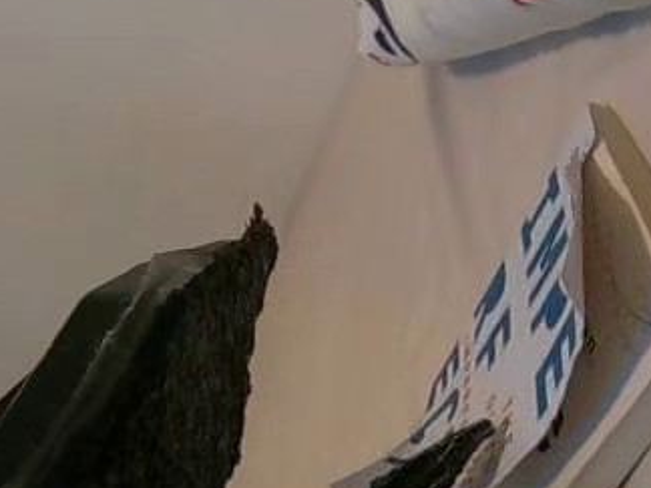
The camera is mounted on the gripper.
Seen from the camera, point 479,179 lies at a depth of 455 millimeters.
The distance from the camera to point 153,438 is 73 millimeters.
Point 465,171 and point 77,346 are 423 millimeters apart.
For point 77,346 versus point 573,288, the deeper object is point 573,288.
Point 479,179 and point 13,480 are 410 millimeters apart.
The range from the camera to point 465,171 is 481 millimeters.
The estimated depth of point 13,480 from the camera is 63 millimeters.
